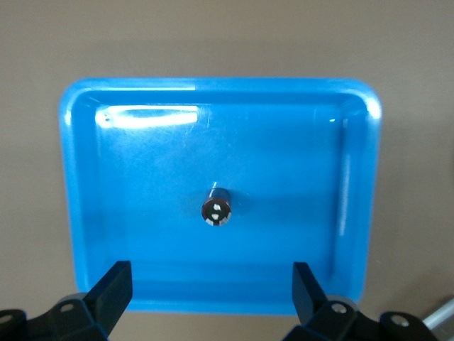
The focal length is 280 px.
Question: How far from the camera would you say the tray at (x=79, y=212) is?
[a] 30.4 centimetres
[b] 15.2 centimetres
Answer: [a]

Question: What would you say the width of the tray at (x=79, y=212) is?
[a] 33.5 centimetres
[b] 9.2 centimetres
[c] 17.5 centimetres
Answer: [a]

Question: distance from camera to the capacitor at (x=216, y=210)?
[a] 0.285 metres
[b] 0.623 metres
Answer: [a]

